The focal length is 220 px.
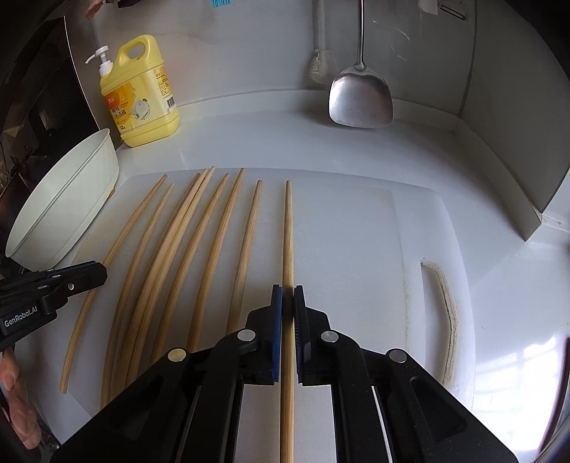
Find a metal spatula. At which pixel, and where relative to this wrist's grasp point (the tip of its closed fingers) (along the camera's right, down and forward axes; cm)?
(360, 96), offset (10.2, -24.0, 11.4)

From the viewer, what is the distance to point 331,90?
0.248 meters

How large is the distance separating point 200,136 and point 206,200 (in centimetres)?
19.3

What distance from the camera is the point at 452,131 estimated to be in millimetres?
293

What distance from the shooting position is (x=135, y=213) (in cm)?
18.9

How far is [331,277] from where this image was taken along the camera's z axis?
0.140 m

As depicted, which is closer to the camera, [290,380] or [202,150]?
[290,380]

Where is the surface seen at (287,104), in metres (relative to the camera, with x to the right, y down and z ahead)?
(0.002, -0.246, 0.332)

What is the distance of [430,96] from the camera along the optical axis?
10.45 inches

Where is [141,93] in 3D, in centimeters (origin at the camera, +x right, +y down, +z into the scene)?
(-24.8, -25.7, 24.8)

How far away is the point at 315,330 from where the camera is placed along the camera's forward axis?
0.084 metres

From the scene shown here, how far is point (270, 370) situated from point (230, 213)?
0.136m

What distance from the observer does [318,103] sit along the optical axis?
323mm

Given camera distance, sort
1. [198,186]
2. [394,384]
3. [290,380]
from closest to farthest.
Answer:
1. [394,384]
2. [290,380]
3. [198,186]

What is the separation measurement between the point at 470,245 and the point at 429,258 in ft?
0.215

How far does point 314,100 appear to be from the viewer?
31.9cm

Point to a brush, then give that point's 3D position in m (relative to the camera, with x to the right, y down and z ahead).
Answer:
(319, 68), at (0.053, -0.279, 0.265)

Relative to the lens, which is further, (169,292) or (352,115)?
(352,115)
